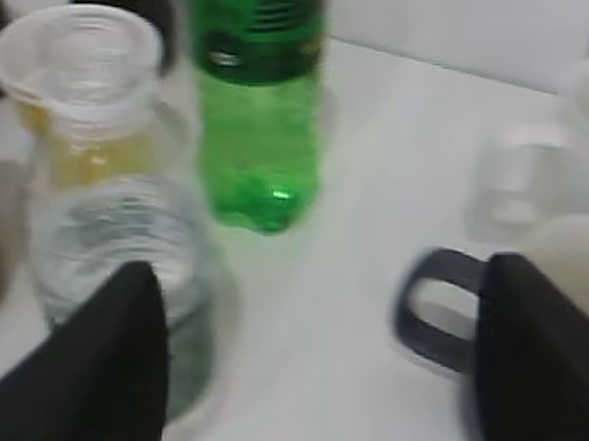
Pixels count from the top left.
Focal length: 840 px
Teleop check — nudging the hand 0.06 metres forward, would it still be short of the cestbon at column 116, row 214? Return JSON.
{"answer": true}
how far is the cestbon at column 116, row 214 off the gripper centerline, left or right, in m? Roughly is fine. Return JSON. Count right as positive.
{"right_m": -0.06}
